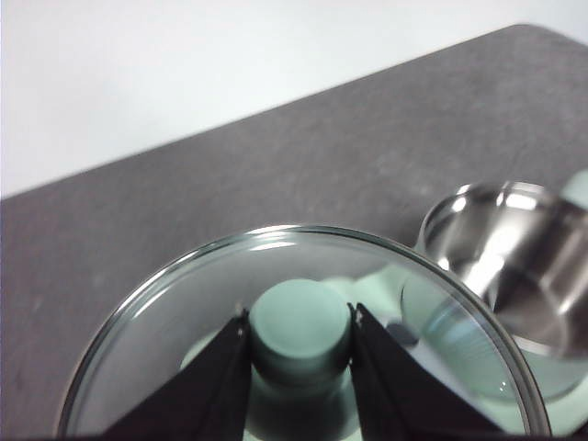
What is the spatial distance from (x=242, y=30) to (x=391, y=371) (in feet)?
1.894

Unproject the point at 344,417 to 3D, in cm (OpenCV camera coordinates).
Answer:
(1.2, 5.5, 11.7)

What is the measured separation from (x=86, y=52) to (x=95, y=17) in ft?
0.134

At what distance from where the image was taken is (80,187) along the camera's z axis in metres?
0.556

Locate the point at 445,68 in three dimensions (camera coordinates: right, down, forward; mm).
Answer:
(262, -277, 761)

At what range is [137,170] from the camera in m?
0.581

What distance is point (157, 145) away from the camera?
0.617 meters

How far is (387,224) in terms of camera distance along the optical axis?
511mm

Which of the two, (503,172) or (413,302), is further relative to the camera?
(503,172)

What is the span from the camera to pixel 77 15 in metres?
0.458

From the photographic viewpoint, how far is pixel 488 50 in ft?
2.639

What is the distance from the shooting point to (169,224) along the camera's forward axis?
1.683 ft

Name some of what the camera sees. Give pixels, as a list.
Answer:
- lid (303,277)

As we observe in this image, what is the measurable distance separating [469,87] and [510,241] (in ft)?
1.436

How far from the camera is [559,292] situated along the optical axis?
35.0 cm

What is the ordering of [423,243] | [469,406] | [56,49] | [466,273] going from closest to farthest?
1. [469,406]
2. [423,243]
3. [466,273]
4. [56,49]

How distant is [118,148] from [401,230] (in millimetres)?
403

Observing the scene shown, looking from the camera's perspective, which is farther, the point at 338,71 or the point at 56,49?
the point at 338,71
